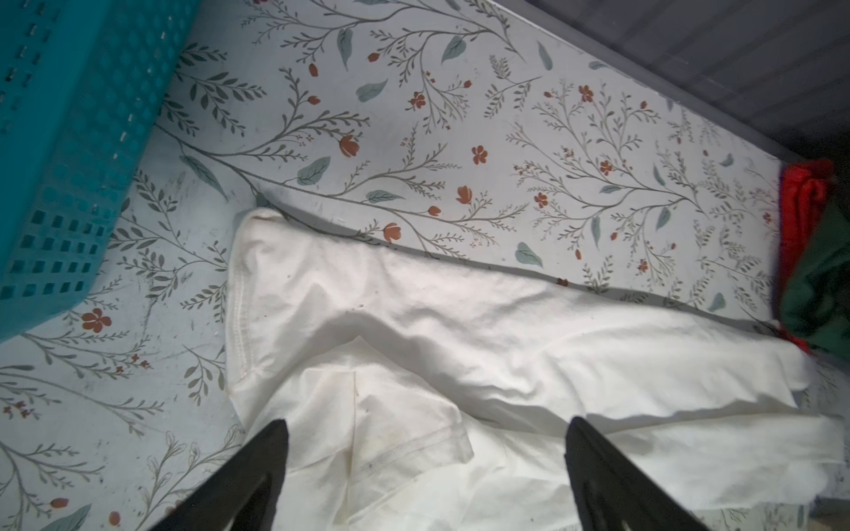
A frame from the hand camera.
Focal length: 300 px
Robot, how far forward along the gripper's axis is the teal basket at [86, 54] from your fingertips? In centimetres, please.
roughly 8.3 cm
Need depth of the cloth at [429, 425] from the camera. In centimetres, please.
roughly 22.2 cm
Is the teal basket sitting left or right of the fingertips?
left
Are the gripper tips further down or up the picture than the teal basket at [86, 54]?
down
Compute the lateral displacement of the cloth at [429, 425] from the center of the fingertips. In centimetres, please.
right 0.5 cm
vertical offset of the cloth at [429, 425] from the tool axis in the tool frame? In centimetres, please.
down 11.1 cm
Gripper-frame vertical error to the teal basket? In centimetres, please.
up 10.5 cm
